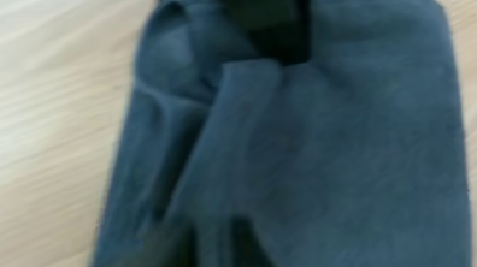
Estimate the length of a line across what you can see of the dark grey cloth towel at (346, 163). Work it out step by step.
Physical size ≈ 17.1 cm
Opposite edges: (128, 117), (467, 189)
Apparent size = √((467 - 128)² + (189 - 117)²) = 347 px
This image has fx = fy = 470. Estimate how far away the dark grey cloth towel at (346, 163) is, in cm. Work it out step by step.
Depth = focal length · physical size / apparent size = 470 · 17.1 / 347 = 23.2 cm
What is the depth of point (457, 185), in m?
0.227
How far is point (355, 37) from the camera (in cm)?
24.6
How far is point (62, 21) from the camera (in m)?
0.247
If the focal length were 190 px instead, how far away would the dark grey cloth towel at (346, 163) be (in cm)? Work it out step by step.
Depth = focal length · physical size / apparent size = 190 · 17.1 / 347 = 9.4 cm
